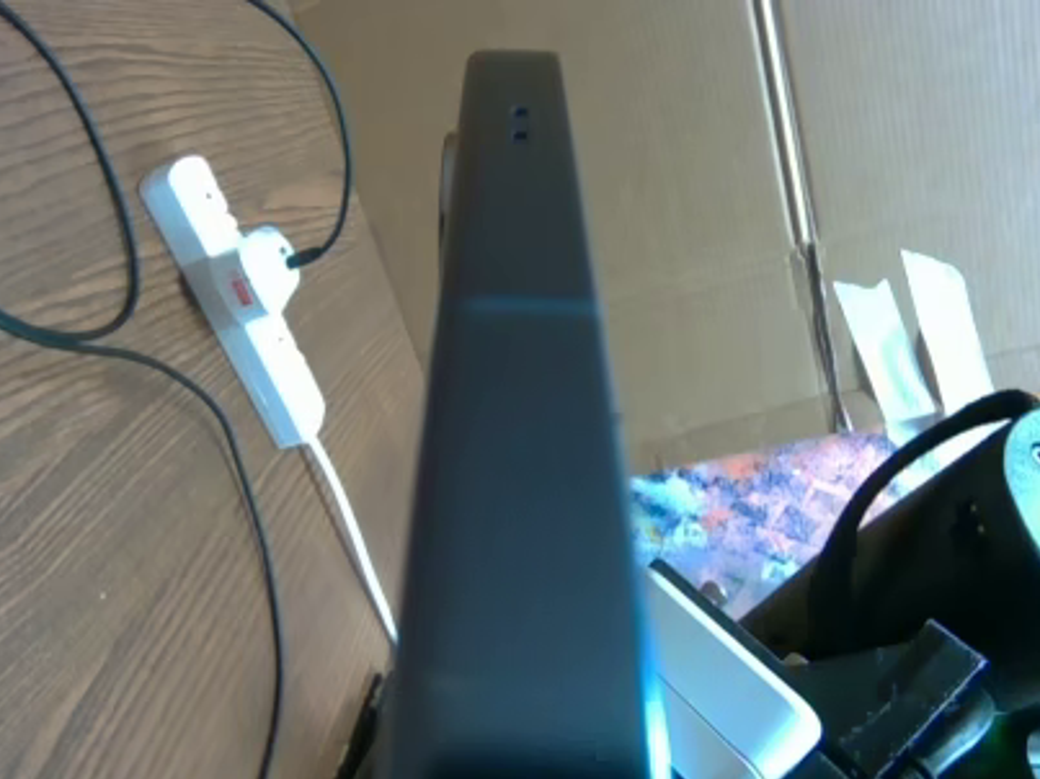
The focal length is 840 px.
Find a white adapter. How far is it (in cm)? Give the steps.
Position in the image: (233, 266)
Endpoints: (182, 159), (321, 417)
Size in the image = √((321 − 182)² + (417 − 159)²) = 293 px
Actual size ≈ 20.3 cm
Depth = focal length × actual size / size in the image = 840 × 20.3 / 293 = 58.2 cm
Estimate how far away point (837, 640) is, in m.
0.22
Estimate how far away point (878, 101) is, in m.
0.79
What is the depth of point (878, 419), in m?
0.92
